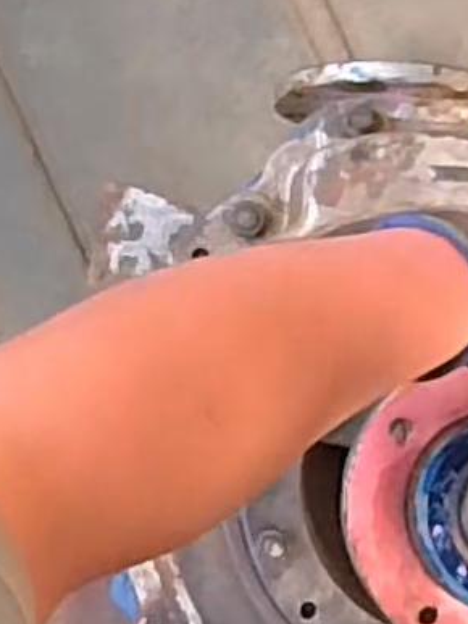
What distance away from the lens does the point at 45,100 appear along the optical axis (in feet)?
4.589

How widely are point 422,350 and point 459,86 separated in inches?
18.95

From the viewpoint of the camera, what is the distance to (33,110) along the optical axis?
1400 mm

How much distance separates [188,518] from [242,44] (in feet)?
3.908

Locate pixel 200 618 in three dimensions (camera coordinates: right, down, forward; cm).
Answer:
(-2.1, 18.6, 64.1)

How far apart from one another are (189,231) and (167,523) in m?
0.434

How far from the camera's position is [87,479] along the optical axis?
29.5 cm

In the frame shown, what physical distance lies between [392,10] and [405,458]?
3.453 feet

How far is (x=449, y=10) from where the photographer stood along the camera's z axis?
4.778 ft

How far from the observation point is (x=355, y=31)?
144.4cm

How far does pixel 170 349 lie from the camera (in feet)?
1.038

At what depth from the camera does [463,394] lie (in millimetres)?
546

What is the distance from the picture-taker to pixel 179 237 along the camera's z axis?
73.9 centimetres

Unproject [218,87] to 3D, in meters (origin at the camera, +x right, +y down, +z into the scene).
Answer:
(-0.022, -0.314, 1.431)

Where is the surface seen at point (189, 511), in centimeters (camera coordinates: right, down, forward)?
(-1.4, 6.2, 32.7)

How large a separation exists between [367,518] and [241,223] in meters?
0.253

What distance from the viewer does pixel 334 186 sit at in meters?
0.663
